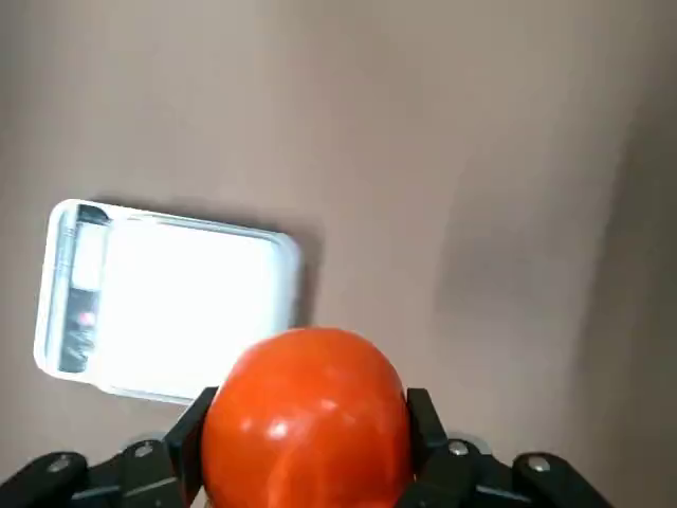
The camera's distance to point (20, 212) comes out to 34.3 cm.
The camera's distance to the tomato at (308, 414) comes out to 11.8 cm.
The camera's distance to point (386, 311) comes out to 35.0 cm.
